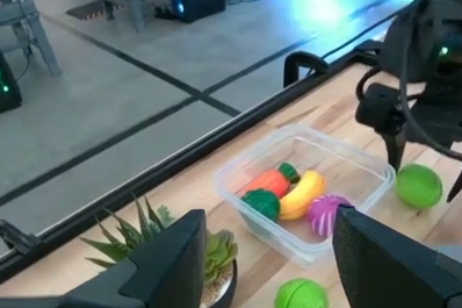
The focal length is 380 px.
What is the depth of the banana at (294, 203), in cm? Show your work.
Real size ≈ 7.8 cm
Opposite edges: (281, 219), (320, 176)
Size in pixels = √((320 - 281)² + (219 - 176)²) = 58 px
Distance = focal length · real size / size in pixels = 380 · 7.8 / 58 = 51.1 cm
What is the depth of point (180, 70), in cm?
276.1
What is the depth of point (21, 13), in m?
2.510
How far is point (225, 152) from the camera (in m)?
0.608
